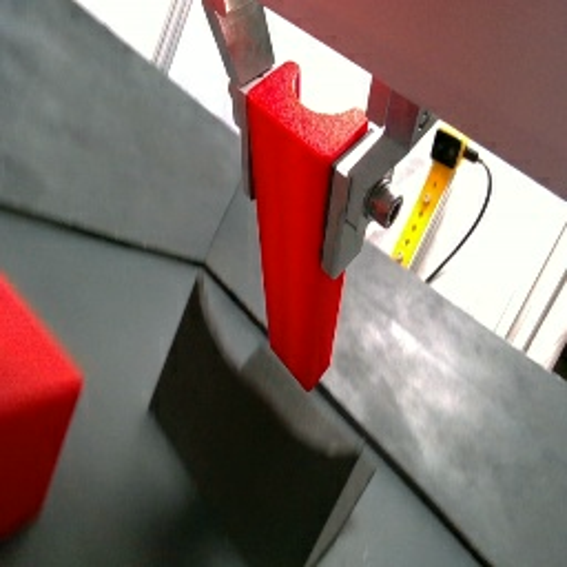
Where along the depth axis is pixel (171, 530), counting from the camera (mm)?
167 millimeters.
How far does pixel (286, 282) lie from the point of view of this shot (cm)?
16.2 centimeters.
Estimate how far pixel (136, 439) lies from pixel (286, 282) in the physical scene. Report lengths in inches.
4.5 inches.
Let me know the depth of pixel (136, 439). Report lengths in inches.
7.8 inches.
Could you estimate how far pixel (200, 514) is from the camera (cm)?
18.4 centimeters.
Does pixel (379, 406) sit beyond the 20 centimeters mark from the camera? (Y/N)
Y.
